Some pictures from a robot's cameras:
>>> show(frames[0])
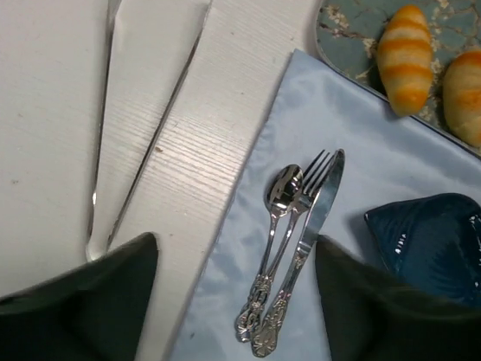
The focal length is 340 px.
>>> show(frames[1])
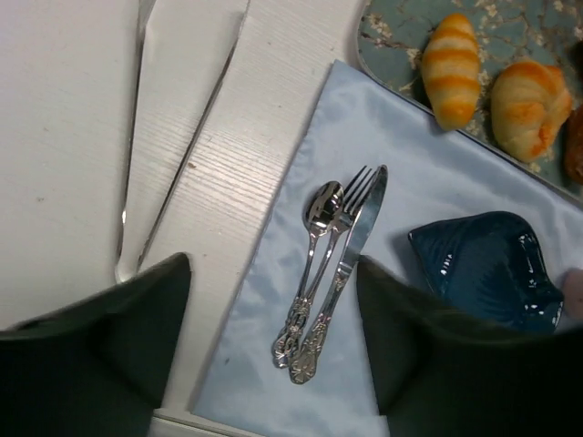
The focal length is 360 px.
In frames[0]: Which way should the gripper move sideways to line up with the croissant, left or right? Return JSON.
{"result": "right"}
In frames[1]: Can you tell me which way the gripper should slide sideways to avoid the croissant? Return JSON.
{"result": "left"}
